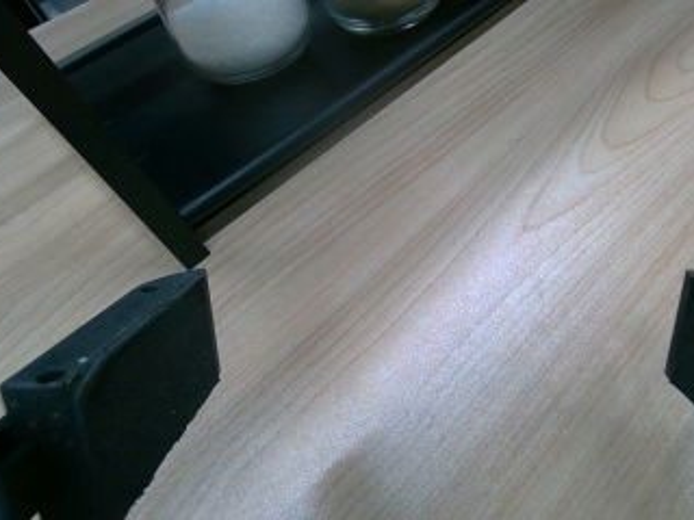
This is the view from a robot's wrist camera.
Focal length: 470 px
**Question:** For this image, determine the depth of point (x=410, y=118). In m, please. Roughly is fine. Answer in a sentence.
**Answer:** Point (x=410, y=118) lies at roughly 0.19 m from the camera.

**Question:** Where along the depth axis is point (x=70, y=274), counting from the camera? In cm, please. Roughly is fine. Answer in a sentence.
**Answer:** Measured from the camera, point (x=70, y=274) is 19 cm away.

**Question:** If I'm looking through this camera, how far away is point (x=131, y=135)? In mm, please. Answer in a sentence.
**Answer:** Point (x=131, y=135) sits 224 mm from the camera.

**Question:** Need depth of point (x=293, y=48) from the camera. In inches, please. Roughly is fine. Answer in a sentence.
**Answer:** Point (x=293, y=48) is at a depth of 9 in.

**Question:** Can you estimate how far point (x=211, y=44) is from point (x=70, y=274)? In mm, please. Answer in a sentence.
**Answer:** The 3D distance between point (x=70, y=274) and point (x=211, y=44) comes to 111 mm.

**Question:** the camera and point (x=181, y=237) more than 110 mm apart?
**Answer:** yes

